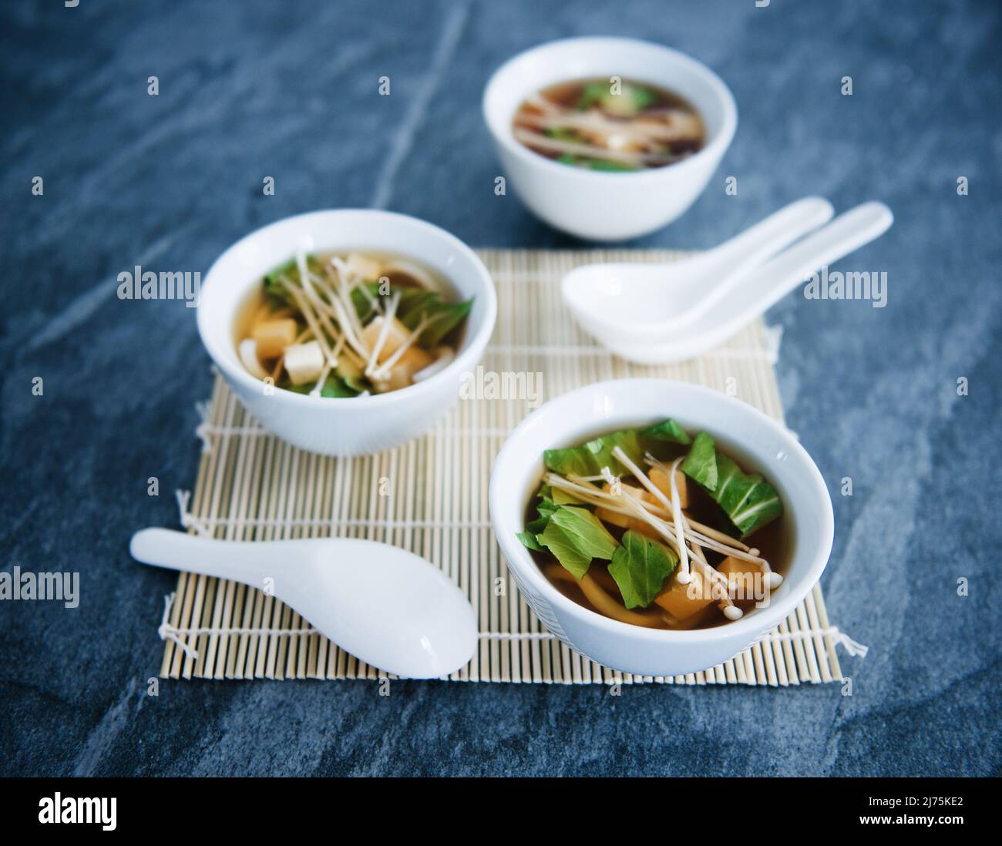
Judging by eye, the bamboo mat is 50.4cm from the camera.
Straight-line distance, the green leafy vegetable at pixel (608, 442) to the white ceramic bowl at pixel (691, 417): 3.2cm.
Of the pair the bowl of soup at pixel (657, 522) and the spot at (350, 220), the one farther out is the spot at (350, 220).
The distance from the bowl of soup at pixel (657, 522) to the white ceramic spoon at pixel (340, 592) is 11.3cm.
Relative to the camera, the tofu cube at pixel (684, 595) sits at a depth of 43.4cm.
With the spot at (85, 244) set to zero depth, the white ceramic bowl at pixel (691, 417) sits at -16.1cm.
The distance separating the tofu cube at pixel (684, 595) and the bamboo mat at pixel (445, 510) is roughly 11.2cm.
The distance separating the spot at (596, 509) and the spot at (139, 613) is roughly 17.2cm.
